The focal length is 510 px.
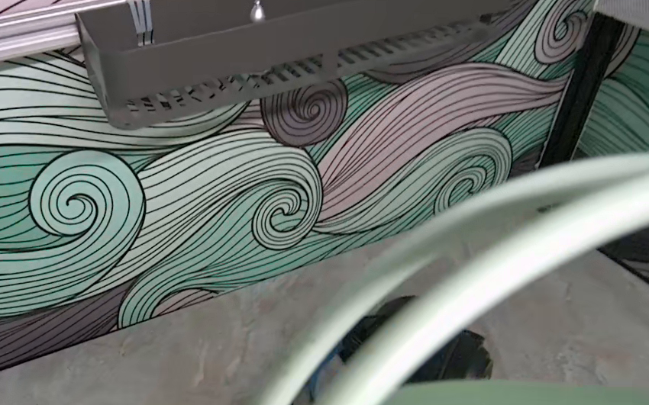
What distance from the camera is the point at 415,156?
33.75 inches

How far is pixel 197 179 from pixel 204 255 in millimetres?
117

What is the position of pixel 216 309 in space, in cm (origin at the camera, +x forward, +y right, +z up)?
(71.8, -15.8, -14.5)

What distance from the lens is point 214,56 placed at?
0.43m

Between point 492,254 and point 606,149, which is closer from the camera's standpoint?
point 492,254

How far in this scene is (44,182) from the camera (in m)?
0.56

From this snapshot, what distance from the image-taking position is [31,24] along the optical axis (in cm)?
45.2

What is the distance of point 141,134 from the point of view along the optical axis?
60.4 centimetres

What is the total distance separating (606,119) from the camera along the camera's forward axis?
0.93m

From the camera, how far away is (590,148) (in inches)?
37.53

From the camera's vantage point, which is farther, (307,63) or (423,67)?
(423,67)

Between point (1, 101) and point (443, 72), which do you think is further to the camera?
point (443, 72)

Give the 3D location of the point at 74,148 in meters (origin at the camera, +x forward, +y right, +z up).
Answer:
(0.563, -0.291, 0.060)

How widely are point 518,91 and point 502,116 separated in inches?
1.50

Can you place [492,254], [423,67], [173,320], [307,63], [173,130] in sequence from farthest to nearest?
[423,67], [173,320], [173,130], [307,63], [492,254]

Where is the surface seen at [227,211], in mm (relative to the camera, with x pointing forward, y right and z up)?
(720, -140, -13)

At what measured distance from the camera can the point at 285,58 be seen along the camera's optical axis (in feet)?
1.55

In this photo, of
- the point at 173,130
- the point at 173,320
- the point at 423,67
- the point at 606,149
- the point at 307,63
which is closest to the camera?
the point at 307,63

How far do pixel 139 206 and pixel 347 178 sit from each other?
31.6 centimetres

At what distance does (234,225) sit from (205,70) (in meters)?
0.33

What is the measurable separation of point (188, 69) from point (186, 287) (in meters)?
0.39

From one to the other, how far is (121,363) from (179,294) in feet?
0.45

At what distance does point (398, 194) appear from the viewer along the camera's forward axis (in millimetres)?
880
